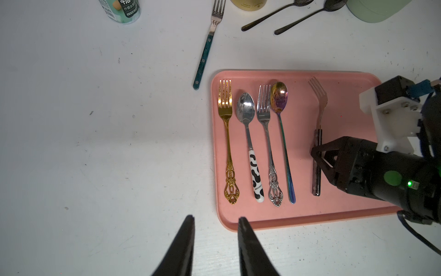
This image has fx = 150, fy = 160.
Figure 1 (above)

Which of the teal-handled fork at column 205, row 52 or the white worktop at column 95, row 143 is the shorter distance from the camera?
the white worktop
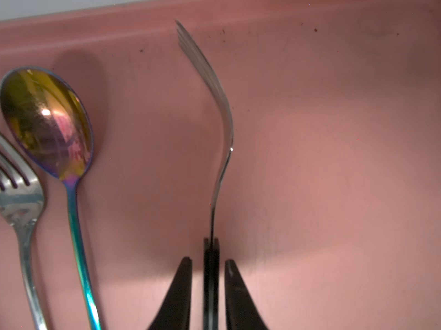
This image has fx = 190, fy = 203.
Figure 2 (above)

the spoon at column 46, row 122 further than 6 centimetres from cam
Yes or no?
yes
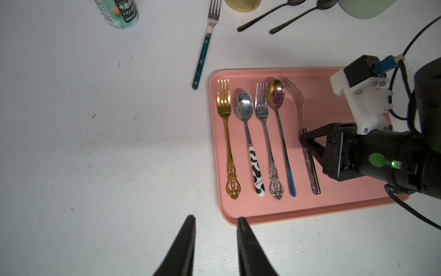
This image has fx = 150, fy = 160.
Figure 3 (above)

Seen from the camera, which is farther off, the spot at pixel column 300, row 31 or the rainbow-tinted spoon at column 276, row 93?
the spot at pixel column 300, row 31
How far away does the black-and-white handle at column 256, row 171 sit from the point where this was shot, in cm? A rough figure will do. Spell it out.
twenty-seven centimetres
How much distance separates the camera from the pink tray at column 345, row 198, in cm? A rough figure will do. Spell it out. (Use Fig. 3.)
twenty-nine centimetres
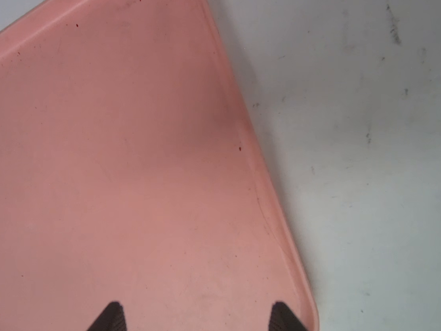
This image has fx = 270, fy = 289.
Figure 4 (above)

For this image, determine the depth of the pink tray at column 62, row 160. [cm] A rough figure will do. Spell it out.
twenty centimetres
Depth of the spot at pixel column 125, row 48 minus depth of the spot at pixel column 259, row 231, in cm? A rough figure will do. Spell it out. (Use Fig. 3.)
five centimetres
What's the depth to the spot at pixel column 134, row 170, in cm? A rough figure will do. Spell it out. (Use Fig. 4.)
nineteen centimetres
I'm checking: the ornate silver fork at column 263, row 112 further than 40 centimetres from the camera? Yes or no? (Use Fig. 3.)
no
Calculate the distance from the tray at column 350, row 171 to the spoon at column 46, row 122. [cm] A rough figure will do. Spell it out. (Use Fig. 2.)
seventeen centimetres
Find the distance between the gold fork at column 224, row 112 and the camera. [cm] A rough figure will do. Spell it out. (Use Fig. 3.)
twenty-nine centimetres
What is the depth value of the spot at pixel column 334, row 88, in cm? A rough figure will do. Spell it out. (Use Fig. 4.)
seventeen centimetres
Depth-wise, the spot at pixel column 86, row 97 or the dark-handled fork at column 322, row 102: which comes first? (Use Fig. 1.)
the spot at pixel column 86, row 97
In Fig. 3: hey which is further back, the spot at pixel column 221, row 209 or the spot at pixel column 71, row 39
the spot at pixel column 71, row 39
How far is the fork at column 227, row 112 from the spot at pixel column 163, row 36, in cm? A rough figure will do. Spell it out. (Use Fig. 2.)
five centimetres
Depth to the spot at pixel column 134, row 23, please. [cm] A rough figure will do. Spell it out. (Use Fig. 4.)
eighteen centimetres
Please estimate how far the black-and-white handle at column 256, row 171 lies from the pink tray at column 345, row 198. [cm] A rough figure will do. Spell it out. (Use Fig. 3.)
eighteen centimetres
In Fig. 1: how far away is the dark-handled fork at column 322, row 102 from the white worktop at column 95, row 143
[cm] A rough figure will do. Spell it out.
forty-four centimetres
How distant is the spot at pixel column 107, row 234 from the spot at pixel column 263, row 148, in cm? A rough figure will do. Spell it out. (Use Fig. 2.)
ten centimetres
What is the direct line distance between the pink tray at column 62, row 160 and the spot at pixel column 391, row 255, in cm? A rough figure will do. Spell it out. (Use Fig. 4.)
twenty-three centimetres
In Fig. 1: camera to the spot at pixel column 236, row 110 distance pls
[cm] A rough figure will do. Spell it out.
twenty-nine centimetres
